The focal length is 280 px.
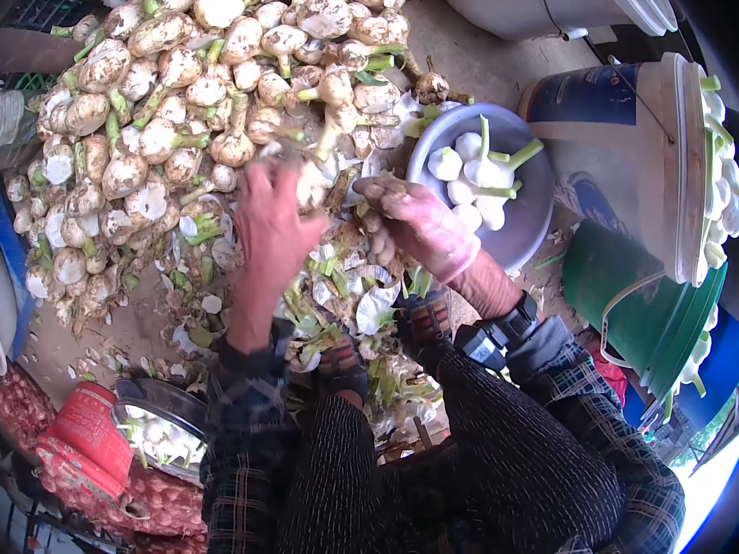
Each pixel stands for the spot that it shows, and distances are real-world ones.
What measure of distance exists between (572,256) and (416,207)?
49.6 cm

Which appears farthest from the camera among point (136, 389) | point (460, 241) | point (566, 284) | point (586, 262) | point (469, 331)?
point (566, 284)

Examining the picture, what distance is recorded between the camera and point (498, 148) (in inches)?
13.41

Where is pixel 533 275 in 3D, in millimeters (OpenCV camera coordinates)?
(338, -4, 511)

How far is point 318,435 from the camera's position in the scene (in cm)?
23.8

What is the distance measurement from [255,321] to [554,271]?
0.587m

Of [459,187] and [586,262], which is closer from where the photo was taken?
[459,187]

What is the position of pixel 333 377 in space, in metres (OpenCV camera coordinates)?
(-0.053, 0.154, 0.414)

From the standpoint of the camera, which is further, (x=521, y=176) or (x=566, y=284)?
(x=566, y=284)

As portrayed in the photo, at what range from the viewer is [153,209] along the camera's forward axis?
24.4cm

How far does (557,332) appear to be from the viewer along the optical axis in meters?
0.253

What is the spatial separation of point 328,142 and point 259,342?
0.211 metres

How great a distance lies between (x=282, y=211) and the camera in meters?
0.226

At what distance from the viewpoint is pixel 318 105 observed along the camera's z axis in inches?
12.51

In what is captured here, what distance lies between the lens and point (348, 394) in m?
0.385

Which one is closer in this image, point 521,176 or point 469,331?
point 469,331

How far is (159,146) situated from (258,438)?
318 mm

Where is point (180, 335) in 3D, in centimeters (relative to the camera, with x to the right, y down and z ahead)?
(-30.4, 9.6, 37.6)

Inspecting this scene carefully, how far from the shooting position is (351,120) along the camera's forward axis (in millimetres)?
298

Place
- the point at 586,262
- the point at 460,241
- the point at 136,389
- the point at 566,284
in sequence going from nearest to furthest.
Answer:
the point at 460,241
the point at 136,389
the point at 586,262
the point at 566,284

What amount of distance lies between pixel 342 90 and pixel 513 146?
0.819 ft

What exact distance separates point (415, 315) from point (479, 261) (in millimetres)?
190

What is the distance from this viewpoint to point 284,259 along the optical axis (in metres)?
0.243
